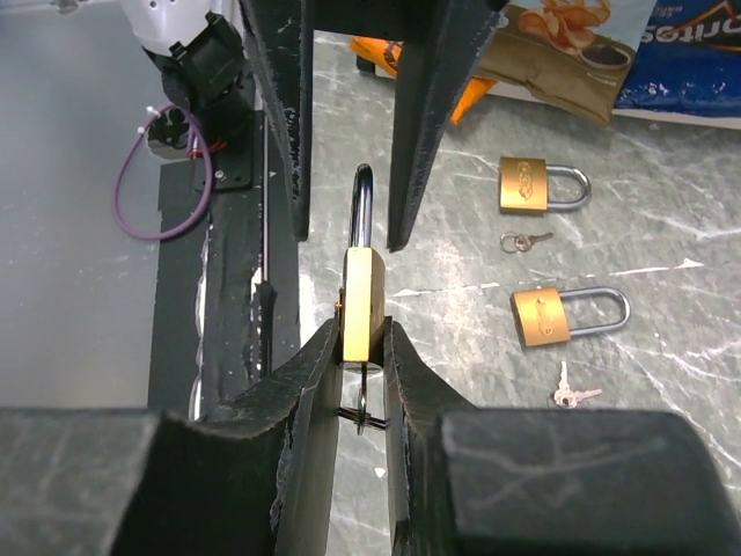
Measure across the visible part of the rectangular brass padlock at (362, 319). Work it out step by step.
Actual span ~ 3.2 cm
Endpoints: (362, 247), (362, 361)
Span in pixels = 361 - 247 = 114 px
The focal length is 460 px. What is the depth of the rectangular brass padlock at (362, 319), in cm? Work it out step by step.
Distance from the camera = focal length * actual span / span in pixels = 460 * 3.2 / 114 = 12.9 cm
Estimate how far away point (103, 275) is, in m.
0.513
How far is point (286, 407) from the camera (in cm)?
7.9
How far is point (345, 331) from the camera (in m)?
0.120
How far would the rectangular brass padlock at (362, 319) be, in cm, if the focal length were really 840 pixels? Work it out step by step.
Distance from the camera = focal length * actual span / span in pixels = 840 * 3.2 / 114 = 23.6 cm
